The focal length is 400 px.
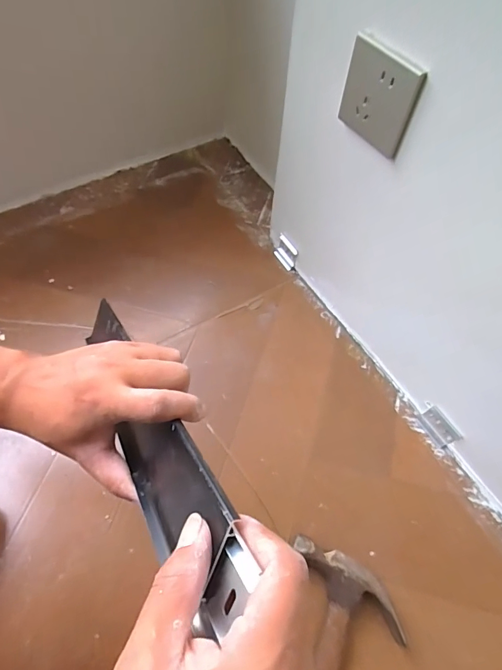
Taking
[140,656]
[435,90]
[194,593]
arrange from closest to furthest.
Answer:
1. [140,656]
2. [194,593]
3. [435,90]

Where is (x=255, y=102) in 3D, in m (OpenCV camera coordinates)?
(0.010, -0.497, 0.859)

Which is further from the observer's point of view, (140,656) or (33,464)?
(33,464)

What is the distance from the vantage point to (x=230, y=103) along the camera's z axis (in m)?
0.84

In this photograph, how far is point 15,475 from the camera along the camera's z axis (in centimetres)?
53.9

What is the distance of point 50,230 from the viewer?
2.434 ft

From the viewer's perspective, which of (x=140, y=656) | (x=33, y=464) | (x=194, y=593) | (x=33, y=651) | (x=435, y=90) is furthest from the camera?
(x=435, y=90)

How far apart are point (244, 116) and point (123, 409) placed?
2.678 feet

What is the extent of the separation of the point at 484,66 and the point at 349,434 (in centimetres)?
60.4

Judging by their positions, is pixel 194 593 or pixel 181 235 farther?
pixel 181 235

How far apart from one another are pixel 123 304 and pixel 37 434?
0.40m

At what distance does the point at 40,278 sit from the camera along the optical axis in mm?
700

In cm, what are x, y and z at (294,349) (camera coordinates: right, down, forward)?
(7.0, 2.4, 64.6)

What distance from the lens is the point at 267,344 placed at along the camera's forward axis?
0.65m

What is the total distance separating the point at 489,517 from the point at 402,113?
51.1cm

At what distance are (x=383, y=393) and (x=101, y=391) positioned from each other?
0.46 meters

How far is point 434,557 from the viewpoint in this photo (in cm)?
50.3

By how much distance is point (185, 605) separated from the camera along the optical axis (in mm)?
174

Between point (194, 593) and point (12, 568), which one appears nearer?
point (194, 593)

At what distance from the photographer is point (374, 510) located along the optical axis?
53.0 cm

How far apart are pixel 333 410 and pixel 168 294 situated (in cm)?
33.7

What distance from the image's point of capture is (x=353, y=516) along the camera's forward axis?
1.724 feet

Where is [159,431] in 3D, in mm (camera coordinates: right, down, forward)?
(-62, 65, 271)
